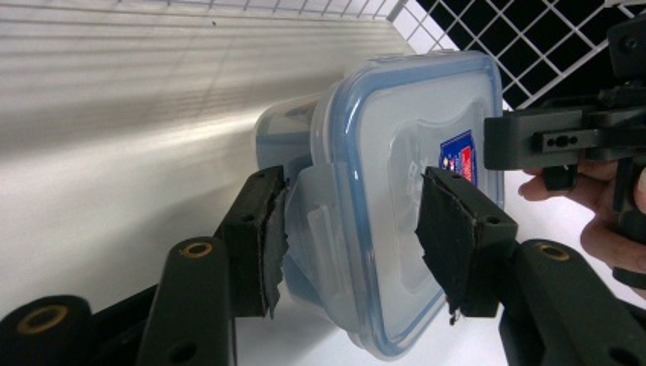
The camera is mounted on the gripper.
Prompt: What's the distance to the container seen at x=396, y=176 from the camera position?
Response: approximately 9.8 cm

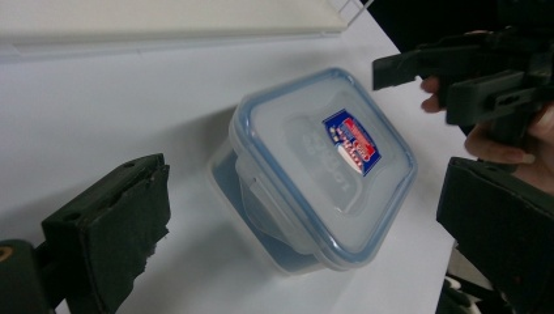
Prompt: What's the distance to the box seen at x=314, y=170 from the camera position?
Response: approximately 13.1 cm

